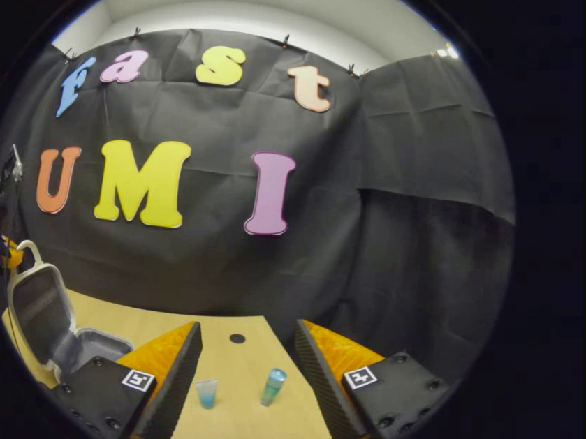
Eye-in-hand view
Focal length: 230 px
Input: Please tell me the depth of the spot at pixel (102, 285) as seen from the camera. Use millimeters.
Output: approx. 607 mm
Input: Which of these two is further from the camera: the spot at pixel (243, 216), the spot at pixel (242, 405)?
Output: the spot at pixel (243, 216)
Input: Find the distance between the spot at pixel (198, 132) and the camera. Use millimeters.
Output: approx. 723 mm
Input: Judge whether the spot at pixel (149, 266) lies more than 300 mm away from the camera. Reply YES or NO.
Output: YES
